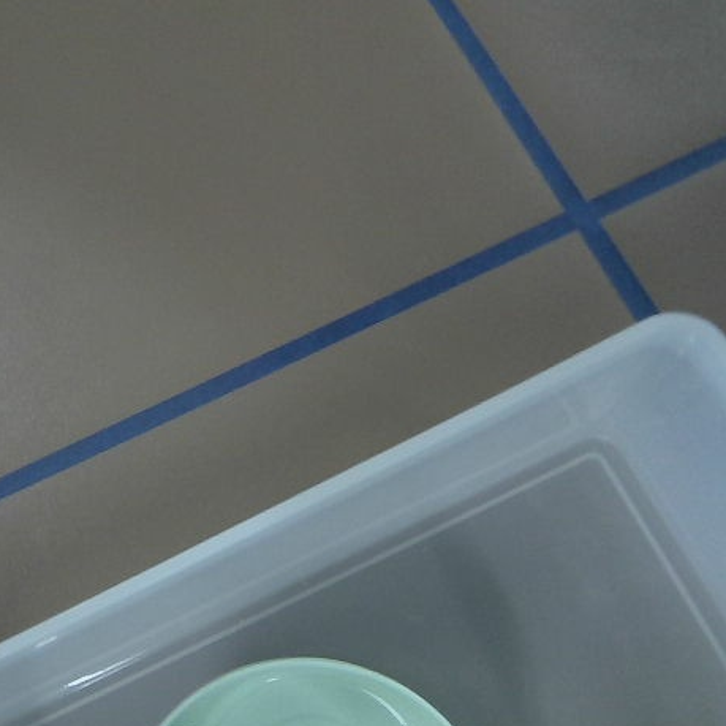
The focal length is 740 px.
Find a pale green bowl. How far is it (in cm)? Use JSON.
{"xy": [298, 699], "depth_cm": 27.6}
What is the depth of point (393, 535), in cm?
29.5
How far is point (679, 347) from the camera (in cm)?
20.8
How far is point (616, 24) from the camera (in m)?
0.35
